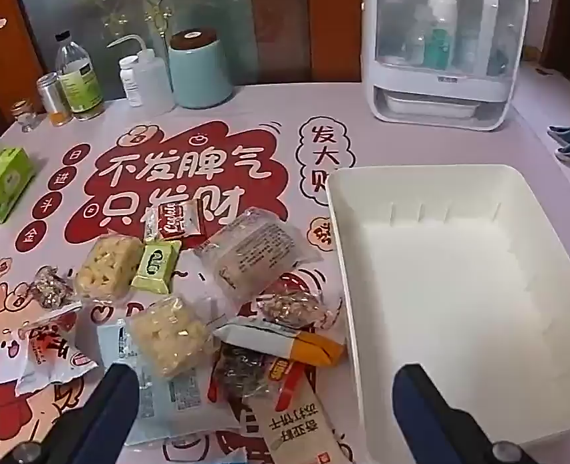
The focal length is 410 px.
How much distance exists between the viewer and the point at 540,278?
39.3 centimetres

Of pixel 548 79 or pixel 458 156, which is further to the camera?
pixel 548 79

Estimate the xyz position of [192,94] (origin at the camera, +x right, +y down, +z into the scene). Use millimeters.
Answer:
(-168, -256, 711)

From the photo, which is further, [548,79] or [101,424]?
[548,79]

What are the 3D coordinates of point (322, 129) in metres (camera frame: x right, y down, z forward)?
(0.063, -0.171, 0.661)

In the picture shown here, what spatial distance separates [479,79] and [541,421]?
49.2cm

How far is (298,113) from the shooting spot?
0.70 metres

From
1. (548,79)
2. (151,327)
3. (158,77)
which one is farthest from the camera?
(548,79)

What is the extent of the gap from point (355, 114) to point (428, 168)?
0.931 feet

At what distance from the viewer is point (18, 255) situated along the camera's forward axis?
50.8cm

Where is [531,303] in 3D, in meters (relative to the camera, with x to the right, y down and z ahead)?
(0.288, 0.077, 0.405)

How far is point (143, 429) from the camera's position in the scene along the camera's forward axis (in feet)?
1.03

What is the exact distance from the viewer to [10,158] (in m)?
0.58

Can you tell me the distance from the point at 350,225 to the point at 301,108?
31.5cm

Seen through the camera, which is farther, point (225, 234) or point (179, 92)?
point (179, 92)

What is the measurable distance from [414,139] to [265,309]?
0.40 meters

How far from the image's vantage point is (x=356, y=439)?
1.080 feet

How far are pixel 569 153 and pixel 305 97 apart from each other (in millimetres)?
1792

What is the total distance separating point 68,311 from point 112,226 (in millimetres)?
174

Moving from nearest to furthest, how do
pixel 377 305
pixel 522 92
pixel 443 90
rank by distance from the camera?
pixel 377 305, pixel 443 90, pixel 522 92

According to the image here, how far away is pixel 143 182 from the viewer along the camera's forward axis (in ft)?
1.95

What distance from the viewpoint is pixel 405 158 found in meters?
0.60

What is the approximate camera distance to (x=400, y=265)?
1.500ft
